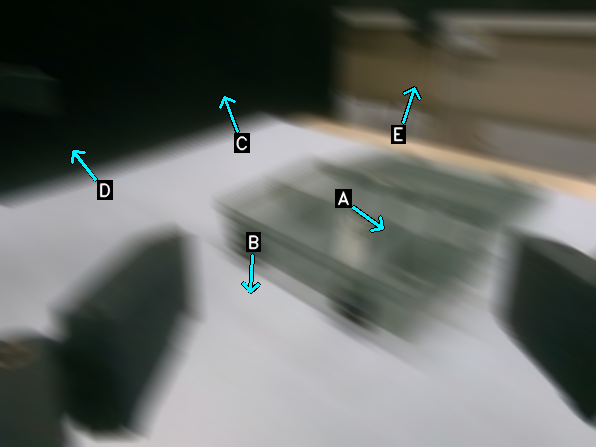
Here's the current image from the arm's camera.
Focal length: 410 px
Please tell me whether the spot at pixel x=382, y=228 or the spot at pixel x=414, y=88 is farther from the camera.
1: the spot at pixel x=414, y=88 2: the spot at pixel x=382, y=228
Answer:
1
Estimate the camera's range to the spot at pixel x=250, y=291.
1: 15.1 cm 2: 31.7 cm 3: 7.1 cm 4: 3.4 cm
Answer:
2
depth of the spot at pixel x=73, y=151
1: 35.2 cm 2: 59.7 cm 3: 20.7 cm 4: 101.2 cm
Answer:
2
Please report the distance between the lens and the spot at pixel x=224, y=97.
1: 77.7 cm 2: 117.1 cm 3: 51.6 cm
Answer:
1
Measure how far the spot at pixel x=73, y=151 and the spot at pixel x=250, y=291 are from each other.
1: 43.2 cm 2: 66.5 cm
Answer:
1
